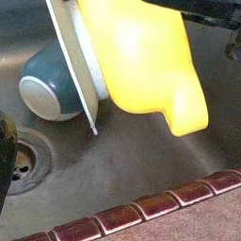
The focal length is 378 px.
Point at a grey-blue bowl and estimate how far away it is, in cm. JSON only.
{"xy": [47, 82], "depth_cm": 38.1}
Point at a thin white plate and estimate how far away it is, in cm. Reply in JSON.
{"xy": [69, 58], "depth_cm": 21.2}
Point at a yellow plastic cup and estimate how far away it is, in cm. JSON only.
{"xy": [134, 49], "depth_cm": 20.7}
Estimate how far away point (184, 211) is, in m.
0.180
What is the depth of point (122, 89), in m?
0.220
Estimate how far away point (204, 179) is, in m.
0.201
